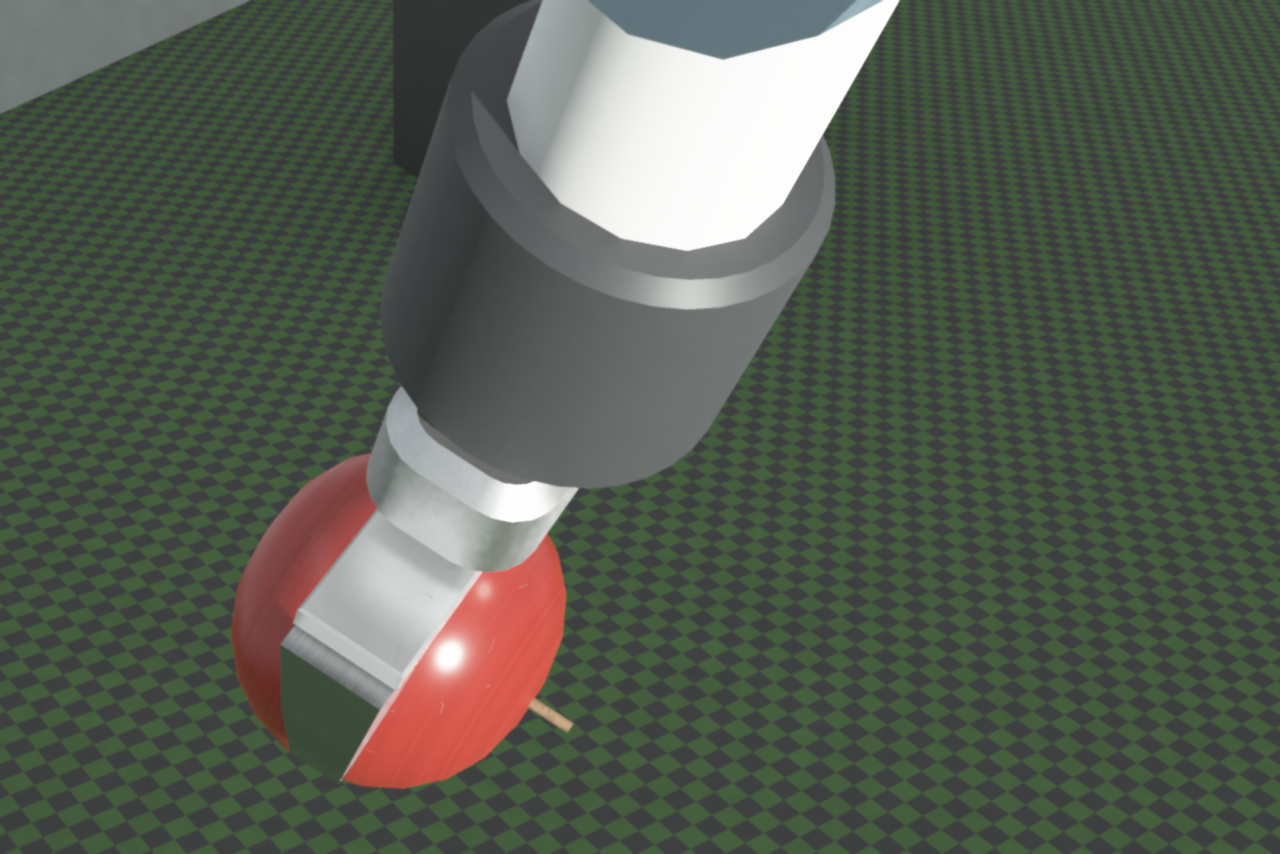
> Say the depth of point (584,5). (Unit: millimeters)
Approximately 259 mm
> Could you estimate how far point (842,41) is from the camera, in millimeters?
Approximately 254 mm
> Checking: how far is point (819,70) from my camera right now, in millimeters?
Approximately 257 mm
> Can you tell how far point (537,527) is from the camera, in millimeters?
Approximately 331 mm
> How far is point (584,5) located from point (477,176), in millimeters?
Approximately 34 mm
